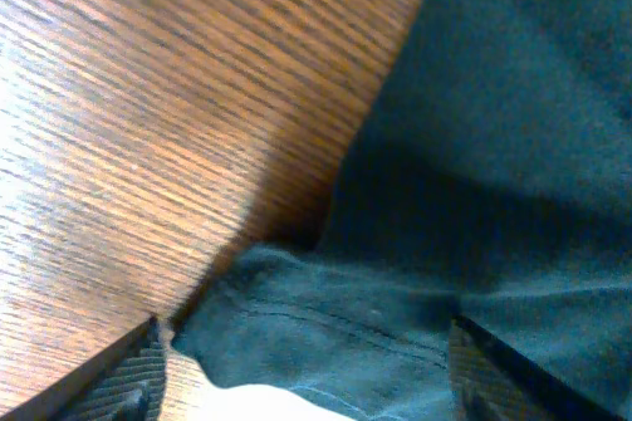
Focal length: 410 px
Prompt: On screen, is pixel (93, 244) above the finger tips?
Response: yes

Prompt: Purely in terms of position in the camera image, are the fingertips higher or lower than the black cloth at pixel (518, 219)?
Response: lower

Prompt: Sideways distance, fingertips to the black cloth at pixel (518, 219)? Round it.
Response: right by 2 in

